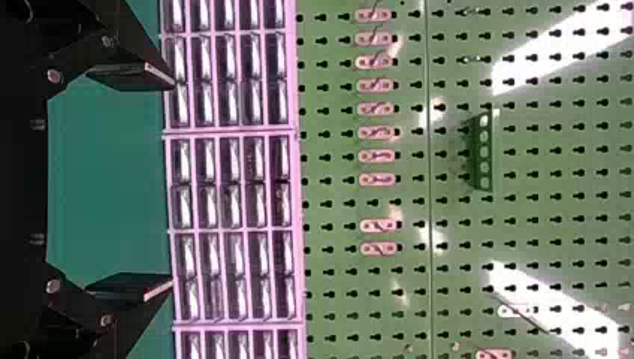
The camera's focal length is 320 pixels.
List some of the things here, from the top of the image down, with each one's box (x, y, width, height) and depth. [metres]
green perforated pegboard: [298, 0, 336, 359], 0.689 m
pink plastic grid tray: [161, 0, 146, 359], 0.546 m
pink plastic hook plate: [354, 31, 39, 15], 0.685 m
shiny metal part: [166, 37, 21, 45], 0.540 m
pink plastic hook plate: [356, 52, 37, 18], 0.688 m
pink plastic hook plate: [357, 78, 38, 15], 0.690 m
pink plastic hook plate: [357, 102, 38, 15], 0.691 m
pink plastic hook plate: [357, 126, 41, 15], 0.693 m
shiny metal part: [172, 141, 19, 41], 0.546 m
pink plastic hook plate: [359, 150, 37, 13], 0.695 m
pink plastic hook plate: [359, 174, 37, 13], 0.694 m
shiny metal part: [200, 187, 18, 40], 0.550 m
shiny metal part: [175, 187, 18, 42], 0.545 m
pink plastic hook plate: [360, 218, 39, 15], 0.699 m
shiny metal part: [283, 232, 12, 43], 0.553 m
shiny metal part: [178, 235, 18, 43], 0.551 m
pink plastic hook plate: [360, 242, 38, 15], 0.700 m

